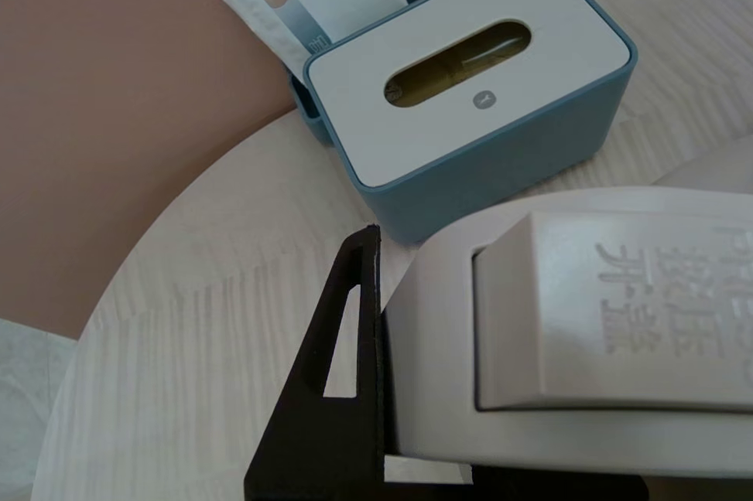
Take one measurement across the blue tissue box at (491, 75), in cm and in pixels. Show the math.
Physical span ≈ 17.3 cm
Edges: (339, 152), (609, 17)
Span in the image = √((609 − 339)² + (152 − 17)²) = 302 px
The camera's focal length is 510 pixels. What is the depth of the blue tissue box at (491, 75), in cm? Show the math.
Distance from the camera = focal length × physical span / span in the image = 510 × 17.3 / 302 = 29.2 cm
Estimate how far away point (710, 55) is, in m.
0.370
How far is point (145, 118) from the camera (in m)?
0.404
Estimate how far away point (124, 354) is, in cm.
38.5
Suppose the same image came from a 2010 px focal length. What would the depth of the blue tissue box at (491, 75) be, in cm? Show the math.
Distance from the camera = focal length × physical span / span in the image = 2010 × 17.3 / 302 = 115.1 cm
